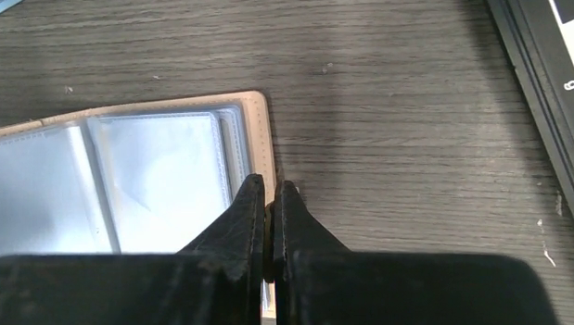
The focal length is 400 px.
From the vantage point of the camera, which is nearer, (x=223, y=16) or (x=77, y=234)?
(x=223, y=16)

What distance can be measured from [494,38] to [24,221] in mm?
206

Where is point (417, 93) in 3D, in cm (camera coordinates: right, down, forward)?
(4.8, -2.6, 14.9)

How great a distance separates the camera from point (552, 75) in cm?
11.9

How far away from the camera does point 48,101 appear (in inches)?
7.24

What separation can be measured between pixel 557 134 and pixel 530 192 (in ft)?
0.11

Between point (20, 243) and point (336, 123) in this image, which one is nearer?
point (336, 123)

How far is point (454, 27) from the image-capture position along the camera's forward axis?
0.14 m

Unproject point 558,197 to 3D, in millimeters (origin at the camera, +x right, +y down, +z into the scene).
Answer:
(100, 13, 149)

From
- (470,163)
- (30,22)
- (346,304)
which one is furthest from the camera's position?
(30,22)

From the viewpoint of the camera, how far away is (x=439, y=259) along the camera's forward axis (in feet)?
0.12

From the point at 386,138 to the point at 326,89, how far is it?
0.03 m

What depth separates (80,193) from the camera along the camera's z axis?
180mm

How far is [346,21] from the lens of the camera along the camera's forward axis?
0.480 ft

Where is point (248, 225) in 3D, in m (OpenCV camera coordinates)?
(-0.009, 0.015, 0.098)

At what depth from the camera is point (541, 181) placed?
14.9 cm

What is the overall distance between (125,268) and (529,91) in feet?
0.42

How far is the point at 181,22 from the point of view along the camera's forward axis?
0.522 feet

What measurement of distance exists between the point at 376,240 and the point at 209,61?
10.2 centimetres

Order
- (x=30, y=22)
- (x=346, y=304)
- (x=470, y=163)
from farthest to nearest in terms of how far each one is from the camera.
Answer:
(x=30, y=22), (x=470, y=163), (x=346, y=304)

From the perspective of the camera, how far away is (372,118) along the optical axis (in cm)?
15.5
